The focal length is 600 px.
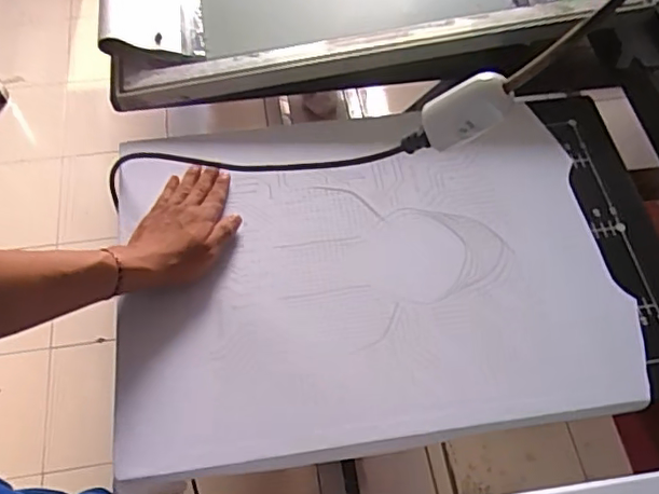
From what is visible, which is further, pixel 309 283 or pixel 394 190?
pixel 394 190

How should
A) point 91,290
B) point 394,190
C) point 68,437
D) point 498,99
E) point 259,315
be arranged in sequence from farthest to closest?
1. point 68,437
2. point 394,190
3. point 259,315
4. point 91,290
5. point 498,99

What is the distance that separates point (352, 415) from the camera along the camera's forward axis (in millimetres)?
568

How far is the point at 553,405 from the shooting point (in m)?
0.570

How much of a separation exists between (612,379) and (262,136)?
18.96 inches

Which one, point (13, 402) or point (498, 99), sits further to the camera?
point (13, 402)

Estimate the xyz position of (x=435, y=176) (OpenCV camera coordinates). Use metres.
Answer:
(0.128, -0.084, 0.725)

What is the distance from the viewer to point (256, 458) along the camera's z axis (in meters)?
0.546

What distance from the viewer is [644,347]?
605 mm

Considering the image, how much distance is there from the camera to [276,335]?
2.009 ft

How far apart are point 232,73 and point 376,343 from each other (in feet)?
1.290

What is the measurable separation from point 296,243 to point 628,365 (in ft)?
1.205

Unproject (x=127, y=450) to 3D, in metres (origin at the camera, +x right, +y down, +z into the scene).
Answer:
(-0.184, 0.186, 0.541)

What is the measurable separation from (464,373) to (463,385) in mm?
13

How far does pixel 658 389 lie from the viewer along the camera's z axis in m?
0.584

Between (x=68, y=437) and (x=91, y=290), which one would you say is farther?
(x=68, y=437)

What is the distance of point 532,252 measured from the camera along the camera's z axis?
0.668 m

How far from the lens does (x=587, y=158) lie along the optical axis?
28.92 inches

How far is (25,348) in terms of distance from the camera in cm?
157.5

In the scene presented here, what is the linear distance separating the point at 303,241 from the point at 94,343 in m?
1.105

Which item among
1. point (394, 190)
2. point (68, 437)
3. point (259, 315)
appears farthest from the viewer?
point (68, 437)

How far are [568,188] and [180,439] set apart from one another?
1.687ft

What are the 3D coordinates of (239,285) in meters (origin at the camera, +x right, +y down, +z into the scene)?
(-0.095, 0.042, 0.643)
